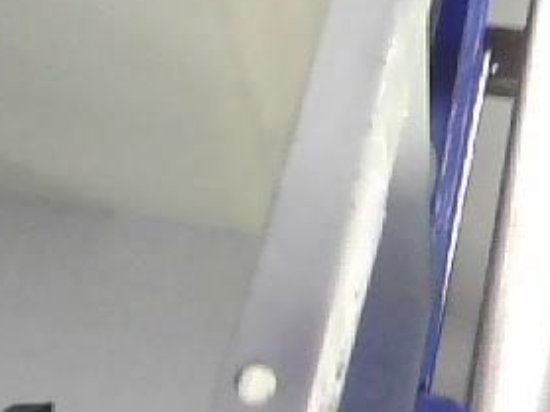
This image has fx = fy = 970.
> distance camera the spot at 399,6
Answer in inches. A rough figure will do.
Its depth is about 8 in.
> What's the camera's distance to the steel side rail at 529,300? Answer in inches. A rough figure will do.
14 in from the camera.
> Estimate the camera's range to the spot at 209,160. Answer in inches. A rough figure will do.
Depth: 15 in.
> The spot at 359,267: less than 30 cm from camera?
yes
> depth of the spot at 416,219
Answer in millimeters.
It's 293 mm away.
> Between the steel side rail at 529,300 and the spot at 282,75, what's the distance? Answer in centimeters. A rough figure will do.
Close to 13 cm.
